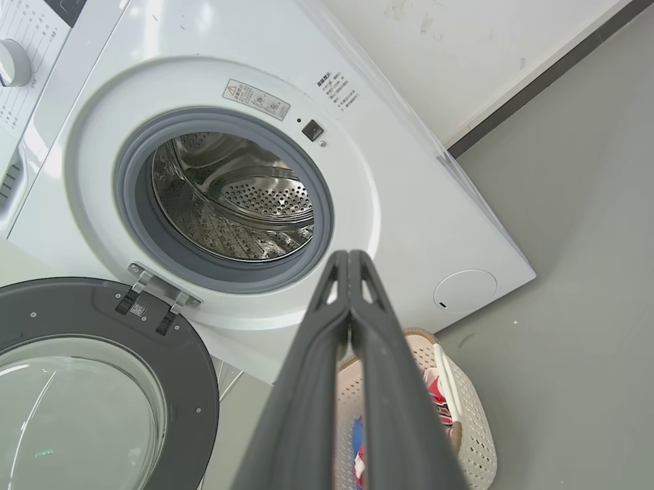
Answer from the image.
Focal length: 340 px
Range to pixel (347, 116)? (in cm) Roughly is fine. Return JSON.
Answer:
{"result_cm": 42}
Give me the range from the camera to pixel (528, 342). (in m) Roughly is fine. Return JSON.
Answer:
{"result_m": 0.55}
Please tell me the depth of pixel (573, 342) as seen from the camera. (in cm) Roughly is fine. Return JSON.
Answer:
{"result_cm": 49}
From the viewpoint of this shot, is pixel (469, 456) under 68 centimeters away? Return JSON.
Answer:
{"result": true}
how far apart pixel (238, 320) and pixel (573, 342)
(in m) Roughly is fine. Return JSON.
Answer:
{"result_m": 0.59}
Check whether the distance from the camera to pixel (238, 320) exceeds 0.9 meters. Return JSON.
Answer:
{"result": false}
